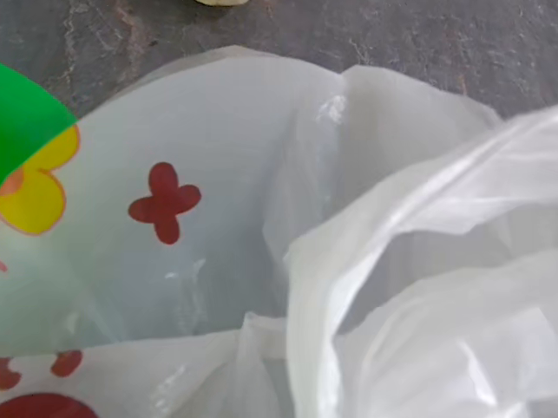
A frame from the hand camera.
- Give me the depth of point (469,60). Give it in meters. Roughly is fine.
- 0.48 m
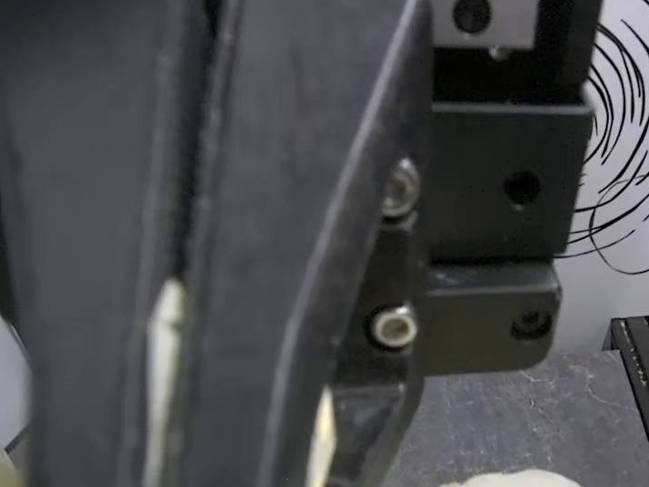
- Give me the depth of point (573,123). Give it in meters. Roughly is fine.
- 0.09 m
